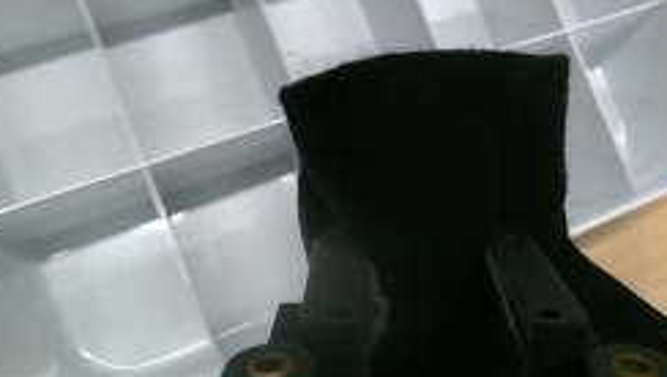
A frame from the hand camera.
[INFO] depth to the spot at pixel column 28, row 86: 10.4 inches
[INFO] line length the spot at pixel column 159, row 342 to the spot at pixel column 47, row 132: 4.0 inches
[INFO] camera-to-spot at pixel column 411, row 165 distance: 3.4 inches
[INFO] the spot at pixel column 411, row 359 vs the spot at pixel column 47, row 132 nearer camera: the spot at pixel column 411, row 359
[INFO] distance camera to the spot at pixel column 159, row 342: 9.9 inches
